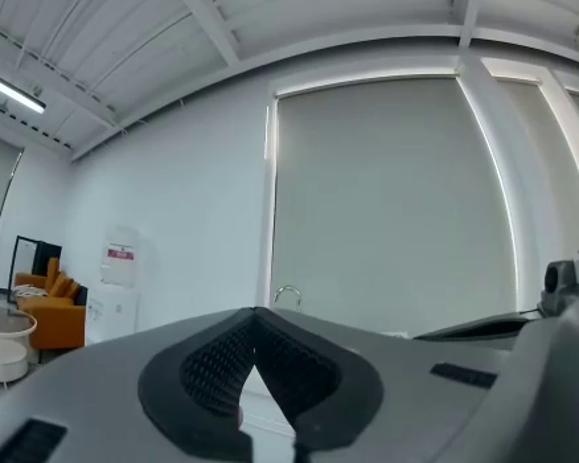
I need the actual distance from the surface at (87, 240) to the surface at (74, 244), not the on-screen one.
50.5 centimeters
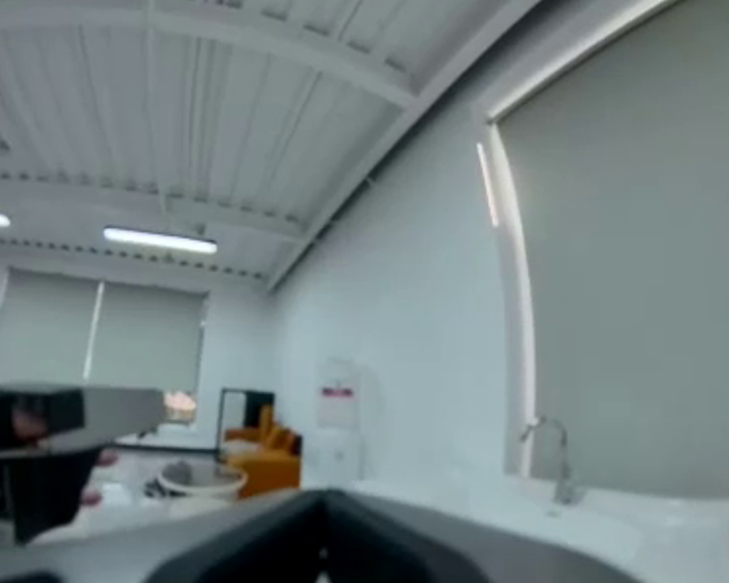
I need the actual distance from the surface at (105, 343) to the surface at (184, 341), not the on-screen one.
122.0 centimeters
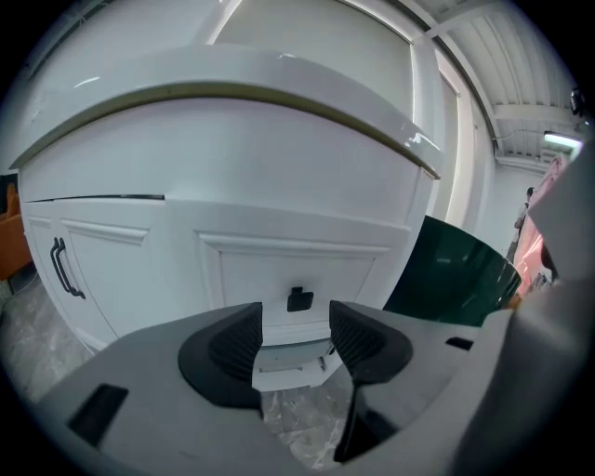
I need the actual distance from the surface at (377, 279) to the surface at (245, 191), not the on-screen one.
23.6 centimeters
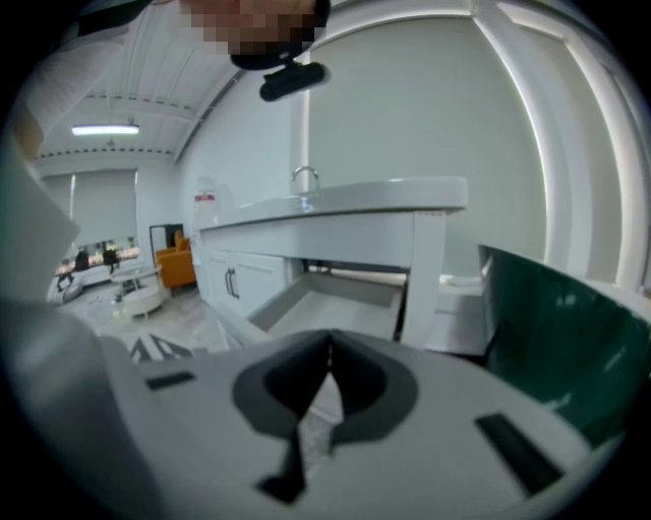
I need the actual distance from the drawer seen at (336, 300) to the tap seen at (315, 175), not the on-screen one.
64.4 centimeters
